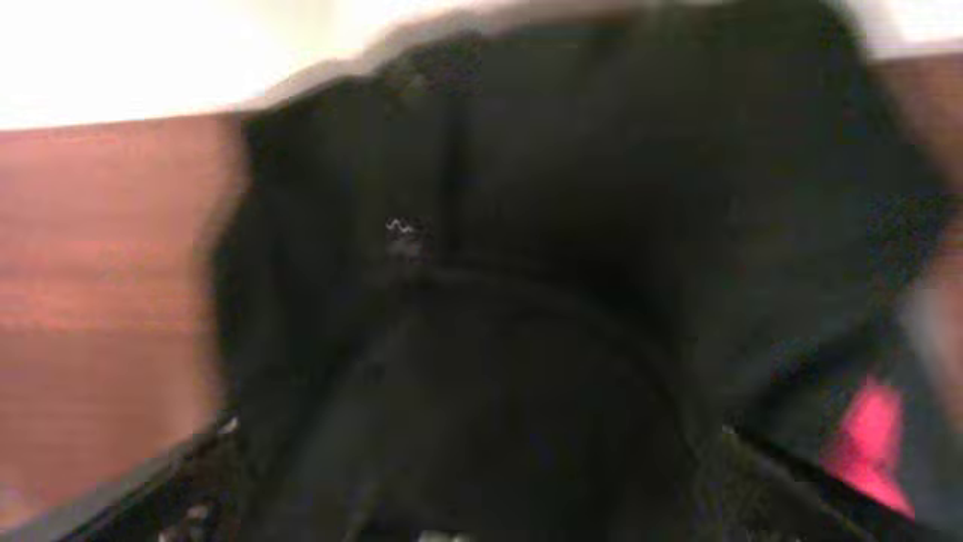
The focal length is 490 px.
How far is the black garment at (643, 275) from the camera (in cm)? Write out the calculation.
Physical size ≈ 36.9 cm
Edge pixels: (218, 318), (932, 247)
Size in pixels = √((932 − 218)² + (318 − 247)²) = 718 px
Distance from the camera = focal length × physical size / size in pixels = 490 × 36.9 / 718 = 25.2 cm
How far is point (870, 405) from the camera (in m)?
0.215
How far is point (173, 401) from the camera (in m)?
0.294
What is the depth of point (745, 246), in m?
0.227
